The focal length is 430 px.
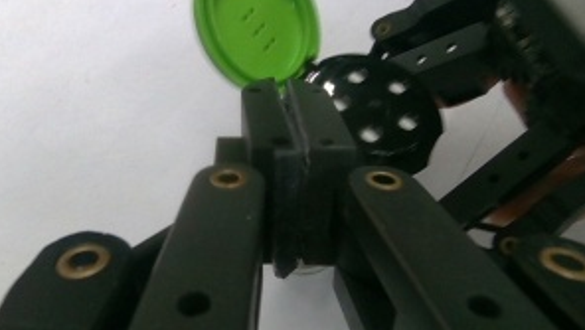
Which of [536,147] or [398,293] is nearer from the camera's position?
[398,293]

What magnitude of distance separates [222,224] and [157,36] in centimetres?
21.4

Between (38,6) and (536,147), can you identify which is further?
(38,6)

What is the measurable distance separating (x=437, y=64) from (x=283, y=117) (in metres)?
0.076

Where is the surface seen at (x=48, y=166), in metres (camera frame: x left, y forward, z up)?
(0.120, 0.200, -0.001)

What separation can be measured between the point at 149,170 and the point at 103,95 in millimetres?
54

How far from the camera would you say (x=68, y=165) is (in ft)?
0.665

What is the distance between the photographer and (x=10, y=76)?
220 millimetres

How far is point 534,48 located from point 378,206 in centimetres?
8.8

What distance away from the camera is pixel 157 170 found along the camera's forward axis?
0.210m

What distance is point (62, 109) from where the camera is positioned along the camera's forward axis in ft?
0.710

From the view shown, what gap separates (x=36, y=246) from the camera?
182mm

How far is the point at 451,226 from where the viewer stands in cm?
7.1

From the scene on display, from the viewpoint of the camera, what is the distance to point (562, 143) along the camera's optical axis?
127 mm

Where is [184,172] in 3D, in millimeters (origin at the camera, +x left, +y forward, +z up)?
(55, 212, -4)

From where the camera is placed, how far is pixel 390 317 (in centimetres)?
7.8

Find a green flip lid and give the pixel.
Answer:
[257, 12]

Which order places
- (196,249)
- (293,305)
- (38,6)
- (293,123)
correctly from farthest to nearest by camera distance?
1. (38,6)
2. (293,305)
3. (293,123)
4. (196,249)
